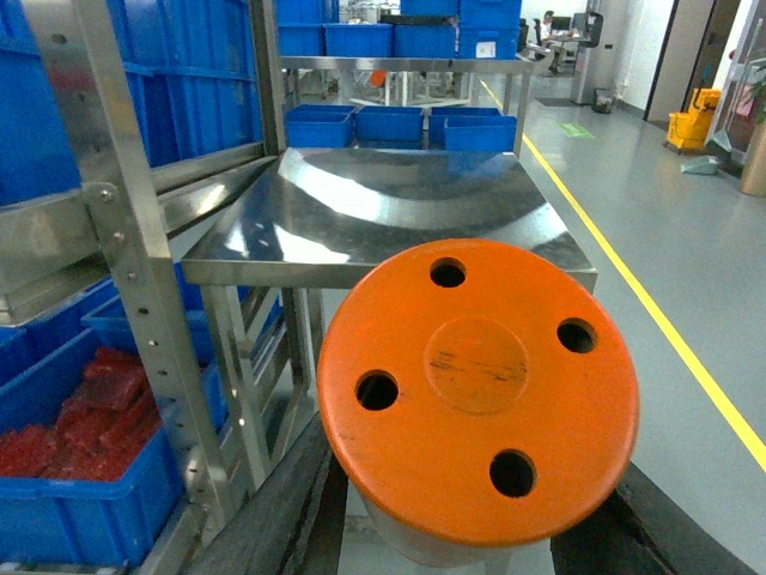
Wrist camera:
Quick check: width of the round orange cap?

4.4 cm

What is the depth value of the round orange cap?

6.5 cm

